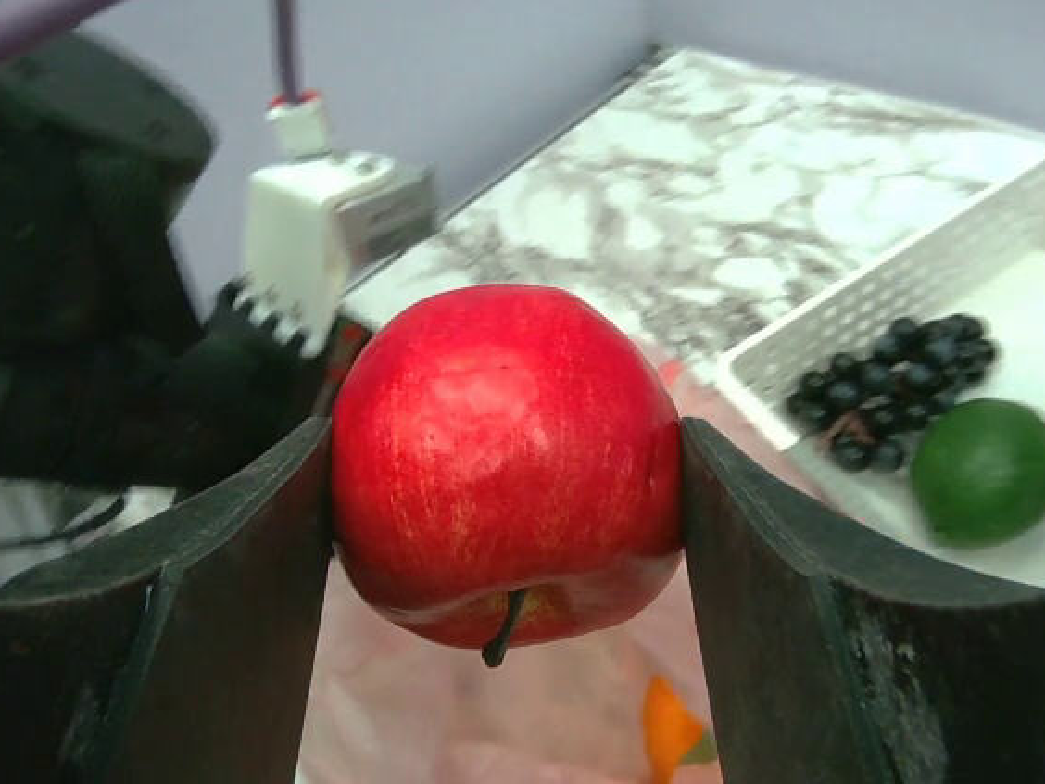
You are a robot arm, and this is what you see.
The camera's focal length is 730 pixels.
### Would a 8.1 cm slot accommodate the apple widthwise?
yes

### What is the depth value of the apple? Answer in a sentence.
The picture puts the apple at a depth of 11.5 cm.

